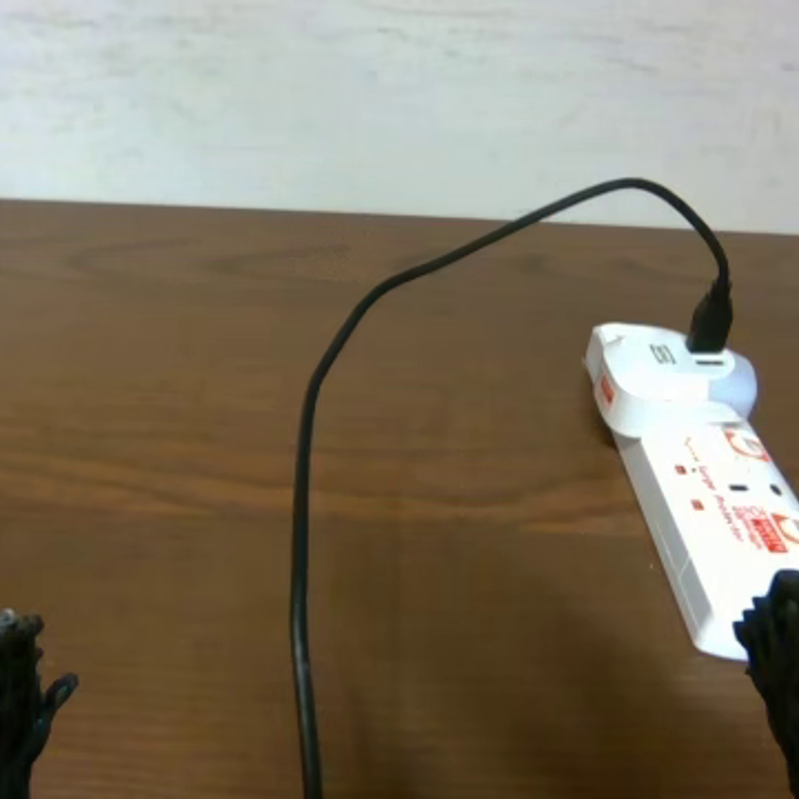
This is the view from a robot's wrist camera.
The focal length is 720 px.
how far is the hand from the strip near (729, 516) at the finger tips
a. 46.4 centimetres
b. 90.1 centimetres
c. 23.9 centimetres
c
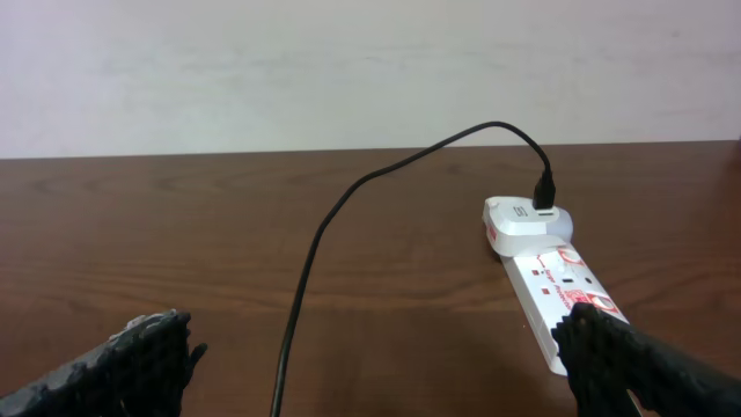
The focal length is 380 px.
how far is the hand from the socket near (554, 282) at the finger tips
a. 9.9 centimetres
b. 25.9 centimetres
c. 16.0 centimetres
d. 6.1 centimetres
b
